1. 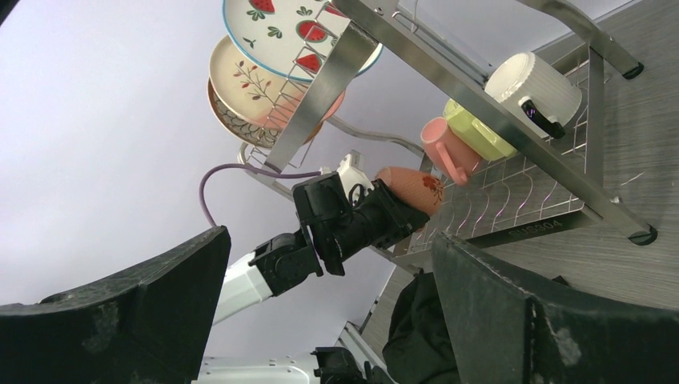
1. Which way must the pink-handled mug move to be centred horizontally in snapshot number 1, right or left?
Left
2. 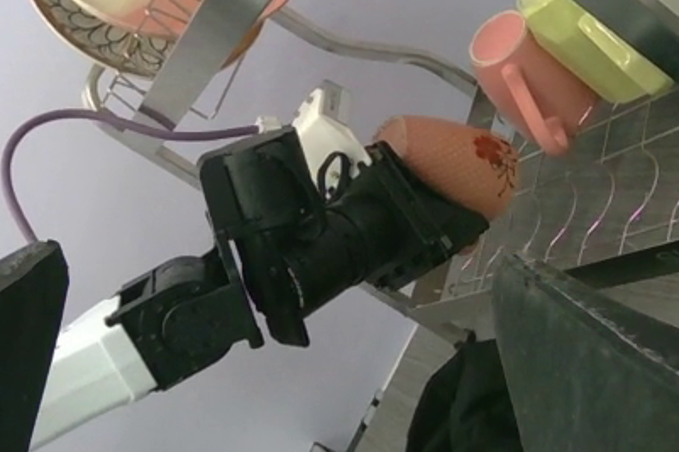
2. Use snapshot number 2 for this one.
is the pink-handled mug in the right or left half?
Right
